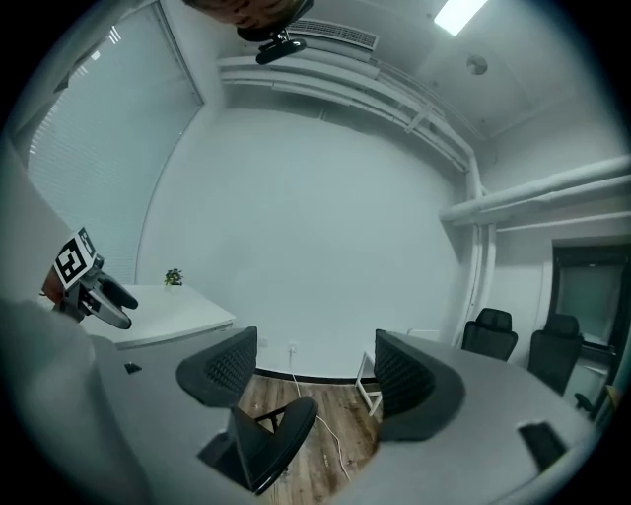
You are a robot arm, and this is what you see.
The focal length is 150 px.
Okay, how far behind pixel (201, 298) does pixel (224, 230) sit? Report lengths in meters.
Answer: 0.33 meters
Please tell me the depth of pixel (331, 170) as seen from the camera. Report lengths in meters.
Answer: 1.28 meters
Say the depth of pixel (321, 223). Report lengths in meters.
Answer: 1.25 meters
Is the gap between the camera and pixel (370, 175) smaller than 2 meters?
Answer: Yes
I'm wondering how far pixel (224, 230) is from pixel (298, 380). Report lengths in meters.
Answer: 1.53 meters
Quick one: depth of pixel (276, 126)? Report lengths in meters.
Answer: 1.22 meters
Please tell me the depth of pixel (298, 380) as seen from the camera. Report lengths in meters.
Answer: 1.17 meters
